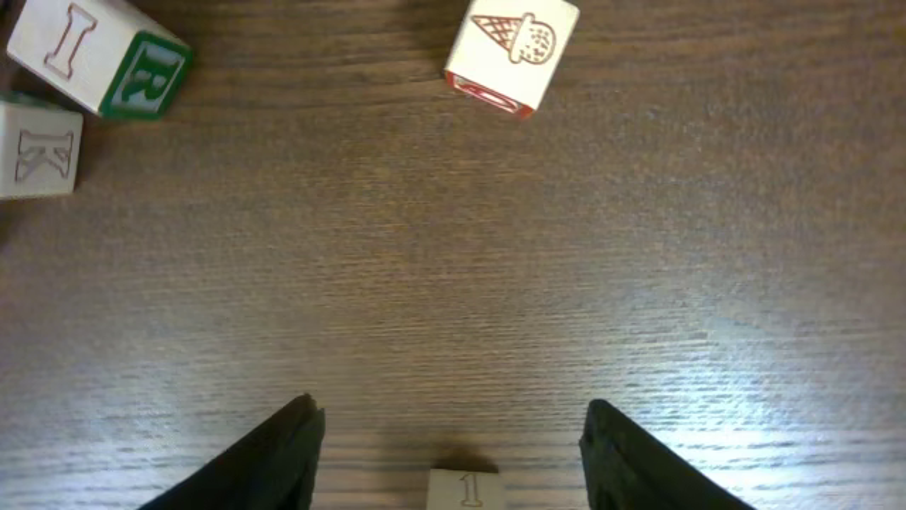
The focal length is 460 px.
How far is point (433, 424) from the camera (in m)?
0.193
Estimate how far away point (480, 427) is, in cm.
19.2
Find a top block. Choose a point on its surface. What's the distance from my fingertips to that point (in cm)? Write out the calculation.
Where the fingertips would meet: at (447, 422), depth ≈ 9.5 cm
Top block: at (514, 30), depth ≈ 13.3 cm
Forward = object depth - fingertip depth = 13.3 - 9.5 = 3.8 cm
Right of the fingertips ≈ 1.9 cm
Down from the fingertips ≈ -10.0 cm
Distance = sqrt(forward^2 + right^2 + down^2) = sqrt(3.8^2 + 1.9^2 + (-10.0)^2) = 10.9 cm
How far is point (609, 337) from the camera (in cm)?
18.4
